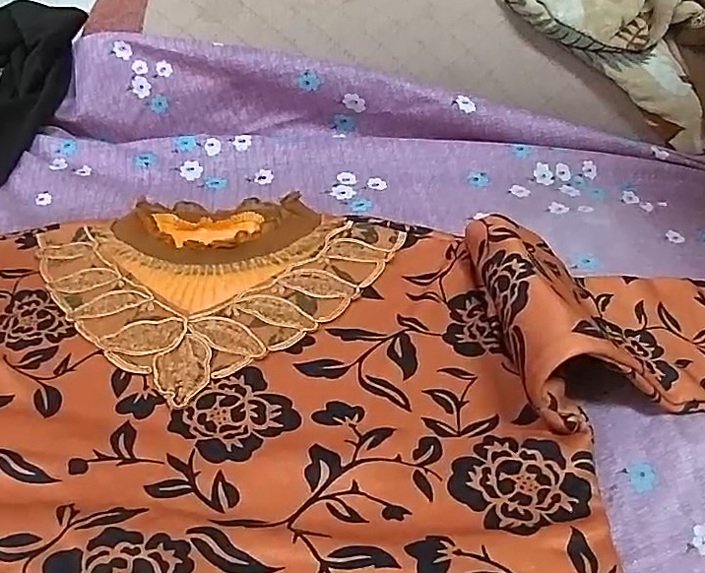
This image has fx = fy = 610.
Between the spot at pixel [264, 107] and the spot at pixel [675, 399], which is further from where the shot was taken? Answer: Farther: the spot at pixel [264, 107]
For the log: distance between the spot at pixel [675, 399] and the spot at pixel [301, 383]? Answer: Somewhere around 0.250 meters.
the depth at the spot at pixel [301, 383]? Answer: 0.361 meters or so.
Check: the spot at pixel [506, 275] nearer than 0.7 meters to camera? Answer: Yes
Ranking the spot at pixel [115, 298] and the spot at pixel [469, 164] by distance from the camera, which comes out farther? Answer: The spot at pixel [469, 164] is the more distant one.
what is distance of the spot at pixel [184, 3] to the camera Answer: 0.650 meters.
